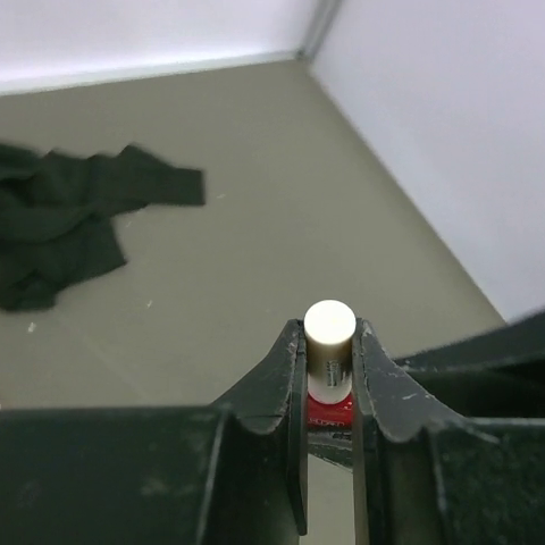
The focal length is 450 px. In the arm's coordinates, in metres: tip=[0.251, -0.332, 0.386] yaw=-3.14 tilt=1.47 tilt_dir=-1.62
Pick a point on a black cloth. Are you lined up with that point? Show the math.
Black cloth: at (36, 233)
Going straight down, the gripper lands at: (173, 483)
Offset right in the picture: about -0.178 m
Offset up in the picture: about 0.198 m
Picture right, in the arm's axes = (cos(yaw), sin(yaw)) = (cos(-3.14), sin(-3.14)) = (-1.000, -0.002)
Picture up, in the arm's axes = (-sin(yaw), cos(yaw)) = (0.002, -1.000)
Move = offset right * picture right + offset up * picture up = -0.178 * (-1.000, -0.002) + 0.198 * (0.002, -1.000) = (0.178, -0.198) m
New position = tip + move = (0.251, -0.332) + (0.178, -0.198) = (0.429, -0.530) m
Length of the move = sqrt(0.178^2 + (-0.198)^2) = 0.266 m
Lined up (within 0.02 m)? 0.266 >= 0.02, so no
